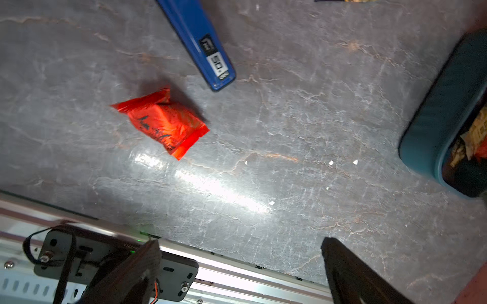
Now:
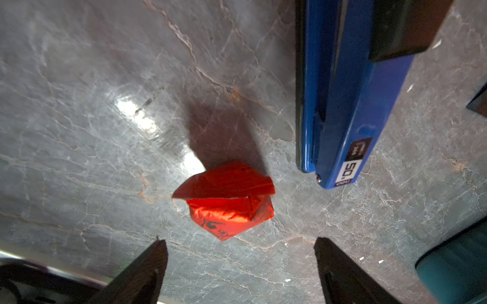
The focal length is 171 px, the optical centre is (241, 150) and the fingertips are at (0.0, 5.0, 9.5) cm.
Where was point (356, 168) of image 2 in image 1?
[223, 61]
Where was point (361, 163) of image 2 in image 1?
[221, 55]
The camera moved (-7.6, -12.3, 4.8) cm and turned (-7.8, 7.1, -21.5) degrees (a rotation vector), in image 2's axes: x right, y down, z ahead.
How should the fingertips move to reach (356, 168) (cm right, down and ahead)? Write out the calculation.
Same point in image 1: (223, 61)
Lens distortion: small
Corrected for the turn = (223, 61) rotated by (7.8, -7.1, 21.5) degrees = (241, 24)
Shift in y = 24 − 168 = -144 px
Pixels from centre = 24 − 150 = -126 px
Depth = (focal length × move down − pixels from centre × move ahead) ÷ shift = (171 × (-12.3) − (-126) × 4.8) ÷ (-144) = (-2103.3 − (-604.8)) ÷ (-144) = -1498.5 ÷ (-144) = 10.4 cm
Right of the camera = (x − centre x) × depth ÷ focal length = (356 − 241) × 10.4 ÷ 171 = 7.0 cm
Down from the camera = (y − centre y) × depth ÷ focal length = (168 − 150) × 10.4 ÷ 171 = 1.1 cm
Offset = (right, down, depth) − fingertips = (7.0, 1.1, 10.4) − (0.0, 5.0, 9.5) = (7.0, -3.9, 0.9) cm
Is that point where the fingertips would close? no
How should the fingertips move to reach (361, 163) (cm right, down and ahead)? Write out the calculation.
Same point in image 1: (221, 55)
Lens distortion: small
Corrected for the turn = (221, 55) rotated by (7.8, -7.1, 21.5) degrees = (242, 16)
Shift in y = 16 − 163 = -147 px
Pixels from centre = 16 − 150 = -134 px
Depth = (focal length × move down − pixels from centre × move ahead) ÷ shift = (171 × (-12.3) − (-134) × 4.8) ÷ (-147) = (-2103.3 − (-643.2)) ÷ (-147) = -1460.1 ÷ (-147) = 9.9 cm
Right of the camera = (x − centre x) × depth ÷ focal length = (361 − 241) × 9.9 ÷ 171 = 6.9 cm
Down from the camera = (y − centre y) × depth ÷ focal length = (163 − 150) × 9.9 ÷ 171 = 0.8 cm
Offset = (right, down, depth) − fingertips = (6.9, 0.8, 9.9) − (0.0, 5.0, 9.5) = (6.9, -4.2, 0.4) cm
Is that point where the fingertips would close? no
